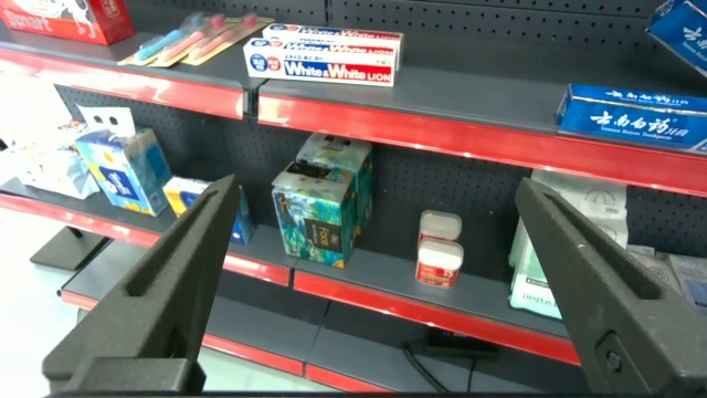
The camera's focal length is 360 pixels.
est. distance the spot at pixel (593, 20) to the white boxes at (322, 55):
43.0 cm
